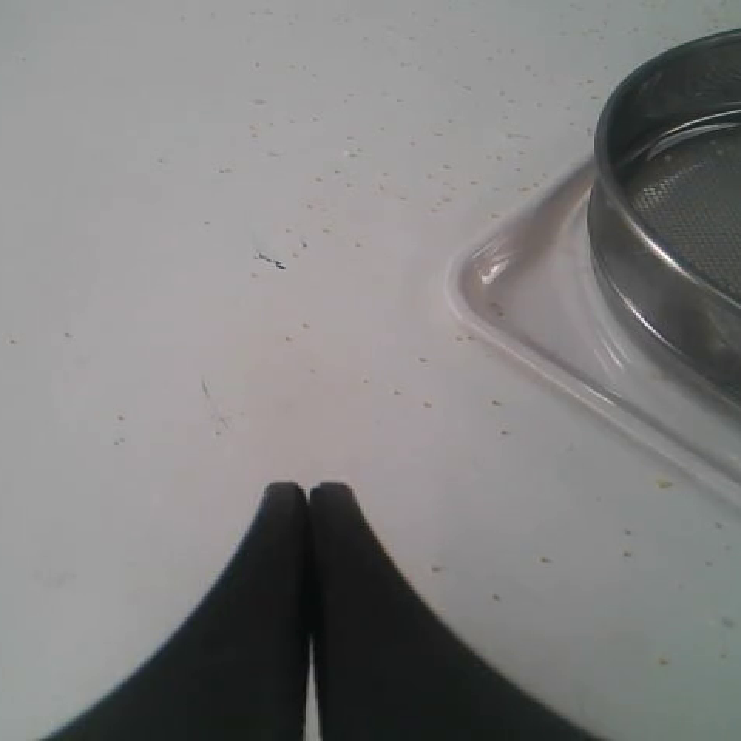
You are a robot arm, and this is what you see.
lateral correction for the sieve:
right
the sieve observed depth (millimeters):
322
